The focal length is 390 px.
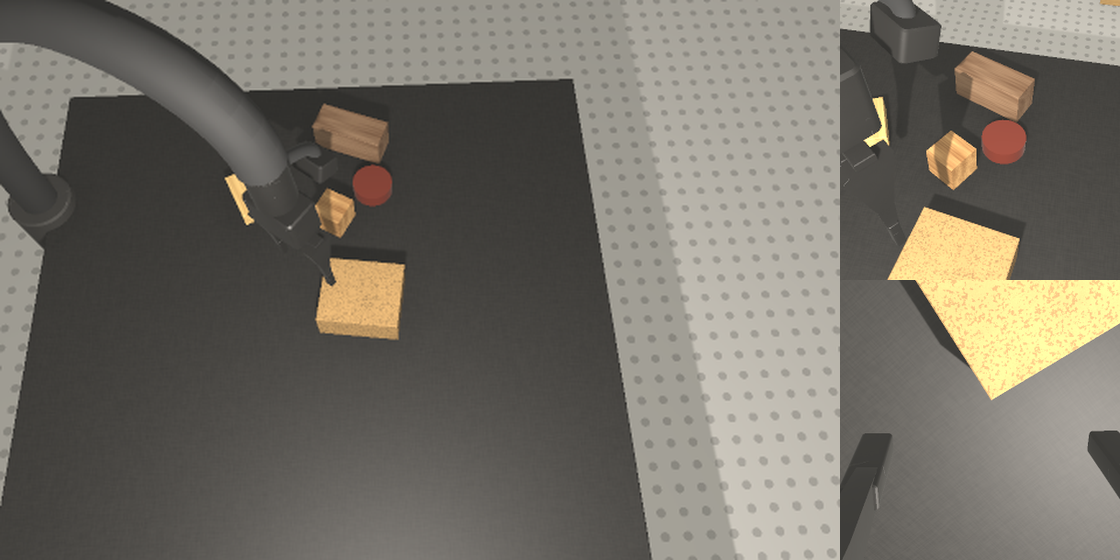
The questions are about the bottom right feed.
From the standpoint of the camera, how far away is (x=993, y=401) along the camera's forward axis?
29.1cm

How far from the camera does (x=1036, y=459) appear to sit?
1.035 ft

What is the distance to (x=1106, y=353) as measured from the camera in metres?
0.288

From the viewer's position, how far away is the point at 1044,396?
295 mm

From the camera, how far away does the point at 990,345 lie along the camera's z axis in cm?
22.3
